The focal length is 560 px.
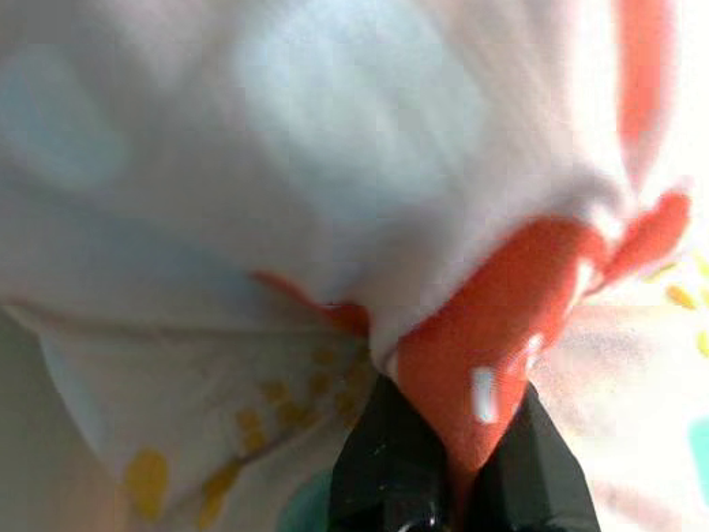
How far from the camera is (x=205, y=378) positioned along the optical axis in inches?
4.22

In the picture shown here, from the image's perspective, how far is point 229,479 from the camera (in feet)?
0.343

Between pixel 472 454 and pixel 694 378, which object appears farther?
pixel 694 378

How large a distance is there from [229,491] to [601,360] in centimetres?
7.2

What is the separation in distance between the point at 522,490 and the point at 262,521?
0.052 meters

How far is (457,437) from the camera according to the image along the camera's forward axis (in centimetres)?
6.9

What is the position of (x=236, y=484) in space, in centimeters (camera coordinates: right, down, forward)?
(-2.2, 4.1, 10.3)

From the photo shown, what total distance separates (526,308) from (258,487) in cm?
6.1

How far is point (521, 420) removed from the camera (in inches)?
2.73

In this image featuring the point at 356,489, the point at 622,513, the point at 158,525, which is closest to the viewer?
the point at 356,489

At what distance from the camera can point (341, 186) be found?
66mm

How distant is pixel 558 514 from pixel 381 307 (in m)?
0.034

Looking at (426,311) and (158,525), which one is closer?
(426,311)

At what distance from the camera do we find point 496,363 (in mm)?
67

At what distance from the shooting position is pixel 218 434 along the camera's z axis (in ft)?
0.349

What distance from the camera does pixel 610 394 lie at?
9.3cm

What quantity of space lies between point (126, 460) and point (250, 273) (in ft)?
0.184

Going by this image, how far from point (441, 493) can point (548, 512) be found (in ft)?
0.041

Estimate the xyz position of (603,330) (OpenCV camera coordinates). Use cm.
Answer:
(4.4, 1.1, 9.6)

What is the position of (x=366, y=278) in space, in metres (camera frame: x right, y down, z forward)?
(0.002, 0.002, 0.077)

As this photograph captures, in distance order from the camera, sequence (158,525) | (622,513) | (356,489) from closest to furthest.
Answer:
(356,489) → (622,513) → (158,525)

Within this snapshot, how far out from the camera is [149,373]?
4.35 inches
